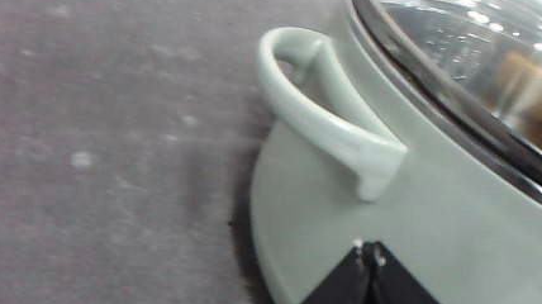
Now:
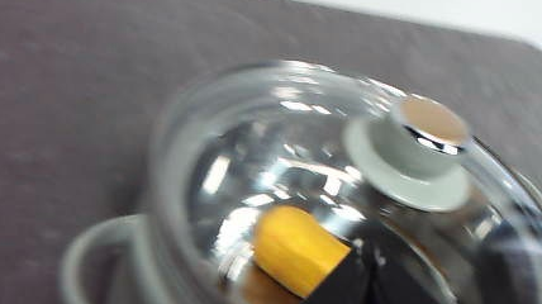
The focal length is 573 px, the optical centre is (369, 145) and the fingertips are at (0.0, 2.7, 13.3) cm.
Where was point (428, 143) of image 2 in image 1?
out of view
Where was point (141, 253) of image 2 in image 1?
[333, 62]
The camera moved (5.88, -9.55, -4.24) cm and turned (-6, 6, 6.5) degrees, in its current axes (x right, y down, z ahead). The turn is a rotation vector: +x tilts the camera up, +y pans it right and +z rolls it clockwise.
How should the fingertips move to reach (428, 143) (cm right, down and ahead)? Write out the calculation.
Match in image 1: out of view, so can't triangulate
Depth ≈ 26.6 cm
Right of the camera = (x − centre x) × depth ÷ focal length = (428 − 369) × 26.6 ÷ 573 = 2.7 cm
Down from the camera = (y − centre y) × depth ÷ focal length = (143 − 145) × 26.6 ÷ 573 = -0.1 cm
Offset = (right, down, depth) − fingertips = (2.7, -0.1, 26.6) − (0.0, 2.7, 13.3) = (2.7, -2.8, 13.3) cm
If I closed now, would that point be between the fingertips? no
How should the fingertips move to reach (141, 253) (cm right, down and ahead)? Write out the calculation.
Match in image 1: (333, 62)
Lens distortion: small
Corrected for the turn = (333, 62) rotated by (6, -6, -6.5) degrees = (258, 6)
Shift in y = 6 − 253 = -247 px
Pixels from centre = 6 − 145 = -139 px
Depth = (focal length × move down − pixels from centre × move ahead) ÷ shift = (573 × (-9.55) − (-139) × (-4.24)) ÷ (-247) = (-5472.15 − 589.36) ÷ (-247) = -6061.51 ÷ (-247) = 24.5 cm
Right of the camera = (x − centre x) × depth ÷ focal length = (141 − 369) × 24.5 ÷ 573 = -9.7 cm
Down from the camera = (y − centre y) × depth ÷ focal length = (253 − 145) × 24.5 ÷ 573 = 4.6 cm
Offset = (right, down, depth) − fingertips = (-9.7, 4.6, 24.5) − (0.0, 2.7, 13.3) = (-9.7, 1.9, 11.2) cm
If I closed now, would that point be between the fingertips? no
